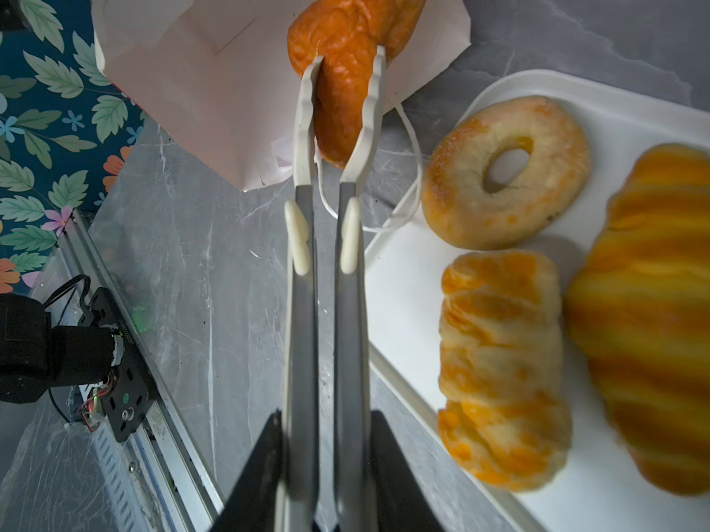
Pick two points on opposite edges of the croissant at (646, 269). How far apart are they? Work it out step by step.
Actual size: about 15.1 cm
Edges: (646, 151), (646, 479)
Size in the image = 479 - 151 = 328 px
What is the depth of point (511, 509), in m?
0.166
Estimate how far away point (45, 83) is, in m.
0.463
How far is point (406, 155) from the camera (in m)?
0.251
